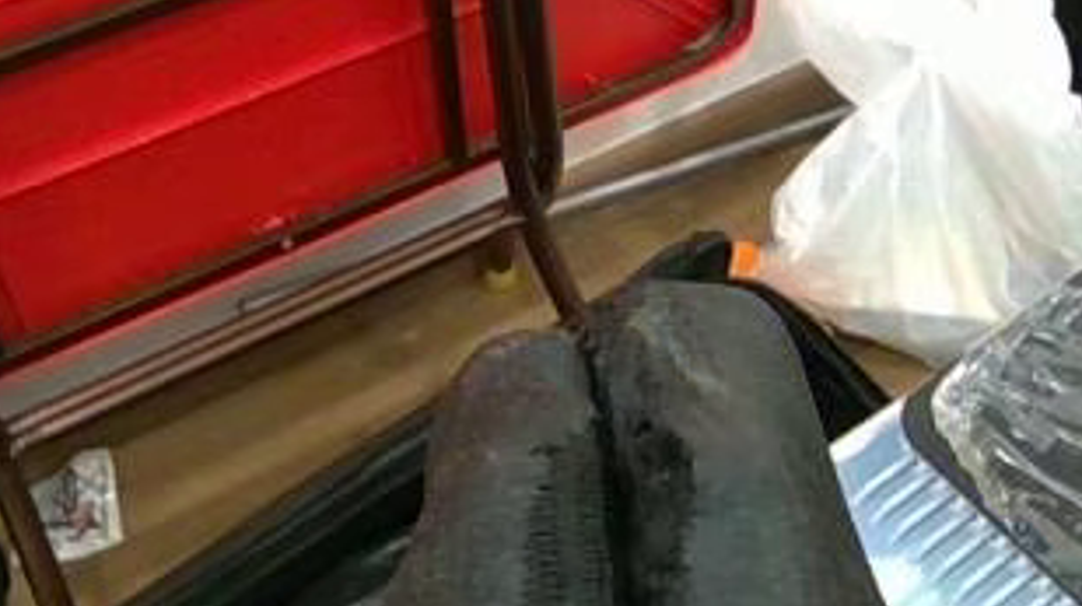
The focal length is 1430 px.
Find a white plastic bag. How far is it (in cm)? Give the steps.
Pixel: (940, 208)
Endpoints: (807, 159), (1081, 104)
Size in the image = sqrt((1081 - 807)^2 + (159 - 104)^2) = 279 px
Real size ≈ 19.6 cm
Distance = focal length * real size / size in the image = 1430 * 19.6 / 279 = 100.5 cm
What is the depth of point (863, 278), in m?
1.06
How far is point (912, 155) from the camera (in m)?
1.04
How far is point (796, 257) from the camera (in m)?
1.06
